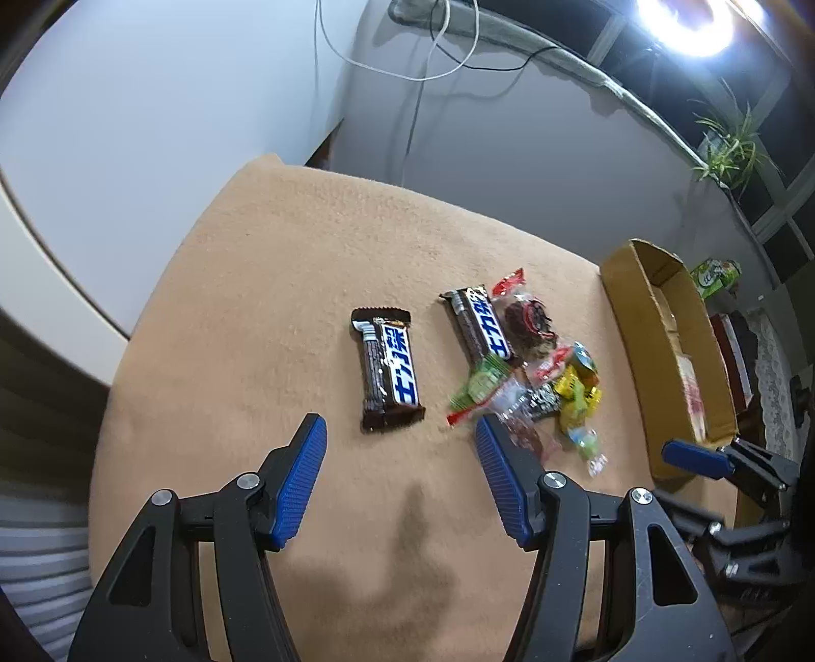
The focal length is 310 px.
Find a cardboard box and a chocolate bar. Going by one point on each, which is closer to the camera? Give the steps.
Cardboard box: pixel (666, 297), depth ≈ 33.4 cm
Chocolate bar: pixel (391, 403), depth ≈ 17.9 cm
Compare the depths: 17.9 < 33.4
Answer: chocolate bar
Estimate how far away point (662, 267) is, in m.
0.308
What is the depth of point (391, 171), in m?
0.681
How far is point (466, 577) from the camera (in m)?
0.156
